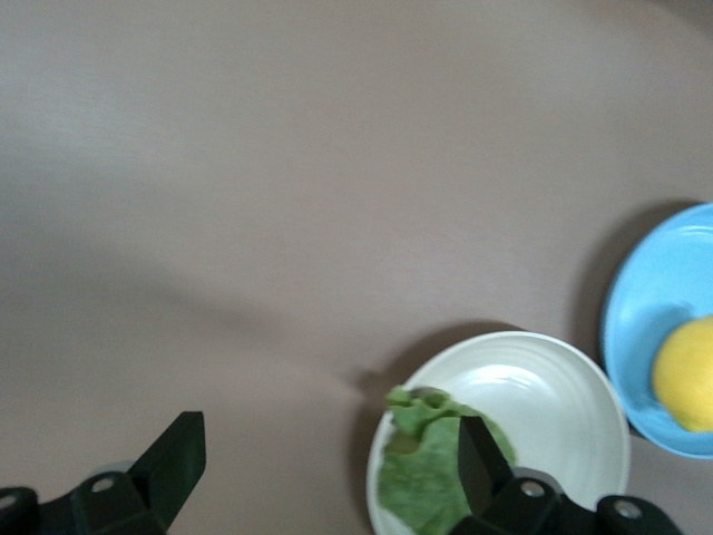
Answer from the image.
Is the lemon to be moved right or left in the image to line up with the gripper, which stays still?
left
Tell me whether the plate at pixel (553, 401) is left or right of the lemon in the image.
left
